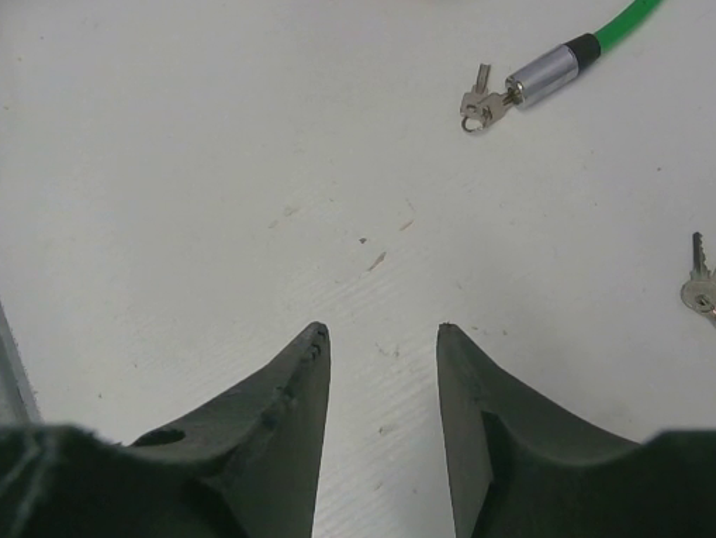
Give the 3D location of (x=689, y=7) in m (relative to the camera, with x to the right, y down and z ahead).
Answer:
(0.208, -0.164, 0.330)

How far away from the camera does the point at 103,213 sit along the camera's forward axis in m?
0.386

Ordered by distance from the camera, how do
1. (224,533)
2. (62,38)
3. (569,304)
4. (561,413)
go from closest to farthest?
1. (224,533)
2. (561,413)
3. (569,304)
4. (62,38)

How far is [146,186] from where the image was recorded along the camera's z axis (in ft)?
1.259

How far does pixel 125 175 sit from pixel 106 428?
0.559 ft

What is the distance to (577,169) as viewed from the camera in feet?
1.047

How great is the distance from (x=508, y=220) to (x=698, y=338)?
0.395 feet

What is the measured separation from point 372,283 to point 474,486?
0.242 meters

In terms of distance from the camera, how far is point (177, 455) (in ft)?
0.216

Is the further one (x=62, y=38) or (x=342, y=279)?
(x=62, y=38)

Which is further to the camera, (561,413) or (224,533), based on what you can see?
(561,413)

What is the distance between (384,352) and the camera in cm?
31.7

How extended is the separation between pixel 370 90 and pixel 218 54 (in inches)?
4.74

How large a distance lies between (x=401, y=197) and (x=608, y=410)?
169 mm

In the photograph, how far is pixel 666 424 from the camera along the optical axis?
0.273 meters

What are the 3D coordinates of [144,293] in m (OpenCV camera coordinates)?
(-0.138, 0.016, 0.362)

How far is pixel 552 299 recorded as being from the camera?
0.994 ft

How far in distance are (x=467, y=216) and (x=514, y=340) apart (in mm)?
79

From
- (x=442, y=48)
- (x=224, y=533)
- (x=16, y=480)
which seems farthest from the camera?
(x=442, y=48)

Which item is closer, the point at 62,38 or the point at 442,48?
the point at 442,48

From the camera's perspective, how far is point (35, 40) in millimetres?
444

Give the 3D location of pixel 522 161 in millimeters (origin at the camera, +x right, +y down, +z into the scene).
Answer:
(100, -65, 328)

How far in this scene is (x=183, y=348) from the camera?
0.345 m
